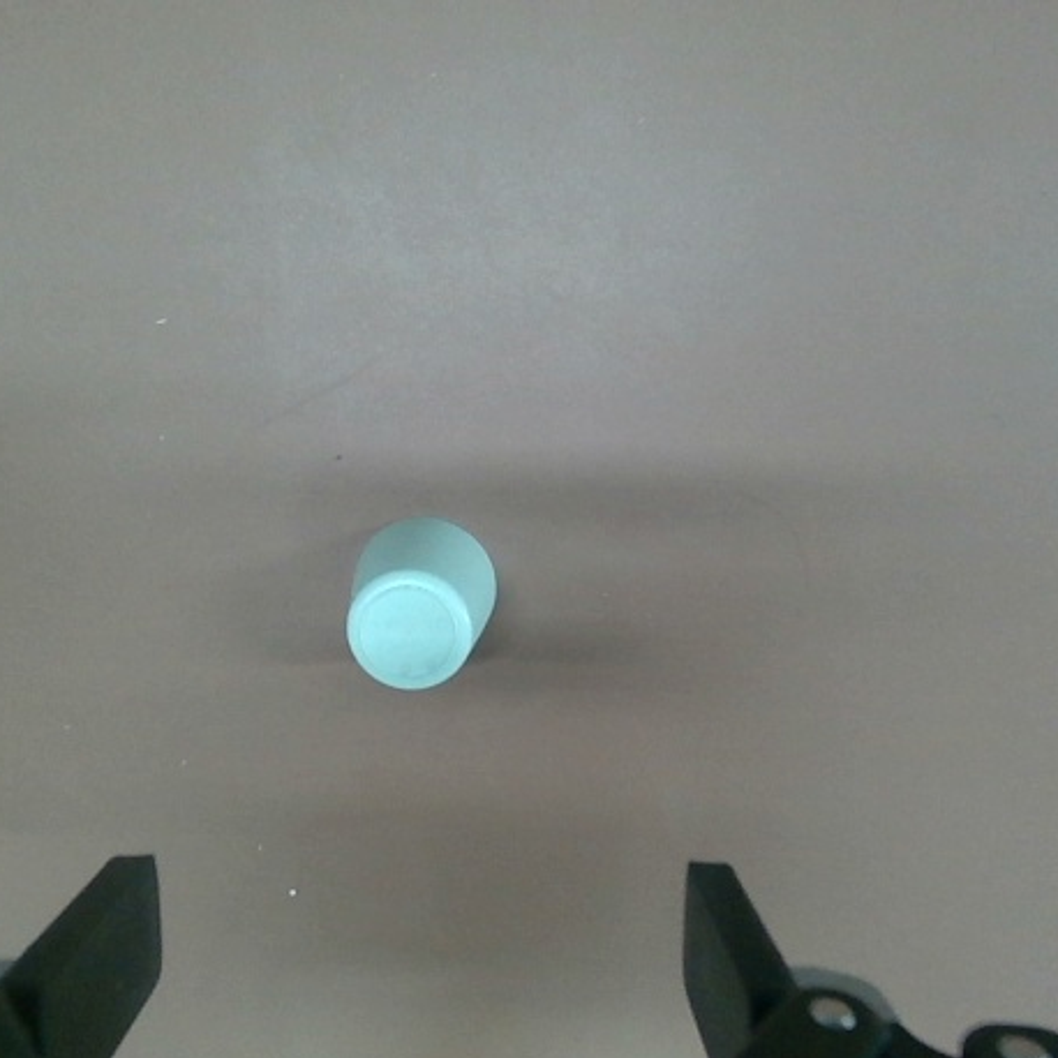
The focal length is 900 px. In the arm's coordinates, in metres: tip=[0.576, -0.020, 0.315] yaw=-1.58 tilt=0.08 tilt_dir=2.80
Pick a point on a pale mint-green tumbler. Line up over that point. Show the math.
Pale mint-green tumbler: at (419, 604)
Where the gripper would land: (478, 565)
Gap right in the image ≈ -0.025 m
Gap up in the image ≈ -0.006 m
Image right, in the arm's axes = (cos(yaw), sin(yaw)) = (cos(-1.58), sin(-1.58)) = (-0.009, -1.000)
Image up, in the arm's axes = (-sin(yaw), cos(yaw)) = (1.000, -0.009)
Move = gap right · image right + gap up · image up = -0.025 · (-0.009, -1.000) + (-0.006) · (1.000, -0.009) = (-0.006, 0.025) m
Target = tip + move = (0.576, -0.020) + (-0.006, 0.025) = (0.570, 0.005) m
Distance to move = √((-0.006)² + 0.025²) = 0.026 m
Lined up before moving (within 0.02 m)? 0.026 ≥ 0.02, so no
